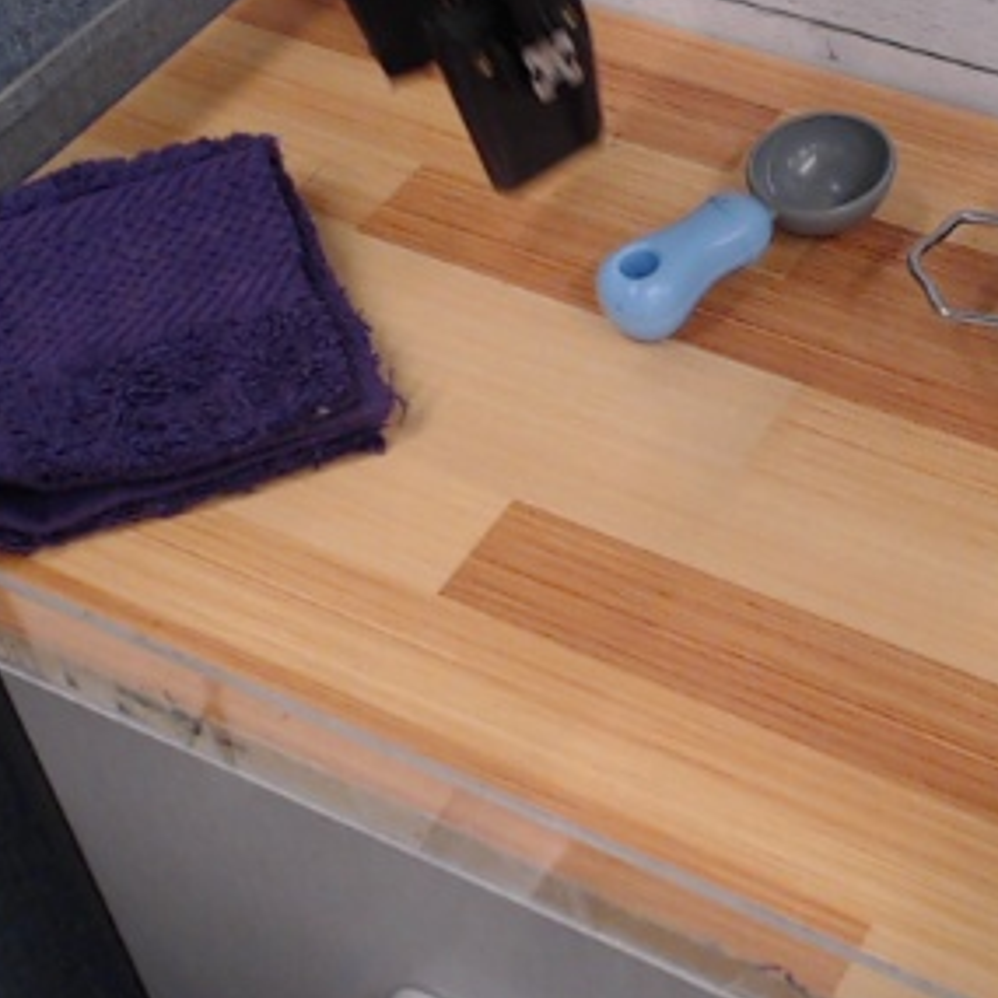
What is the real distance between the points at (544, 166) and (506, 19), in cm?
4.8
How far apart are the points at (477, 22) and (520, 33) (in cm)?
0.8
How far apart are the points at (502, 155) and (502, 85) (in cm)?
2.1
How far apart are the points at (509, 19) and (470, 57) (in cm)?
1.1
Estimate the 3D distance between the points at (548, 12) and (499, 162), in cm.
4.0
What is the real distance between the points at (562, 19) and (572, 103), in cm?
3.0
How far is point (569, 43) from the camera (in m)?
0.419
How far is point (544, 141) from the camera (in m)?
0.454
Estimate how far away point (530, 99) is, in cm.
44.5
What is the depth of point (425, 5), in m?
0.490
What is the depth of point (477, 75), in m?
0.421
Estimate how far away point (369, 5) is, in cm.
48.1
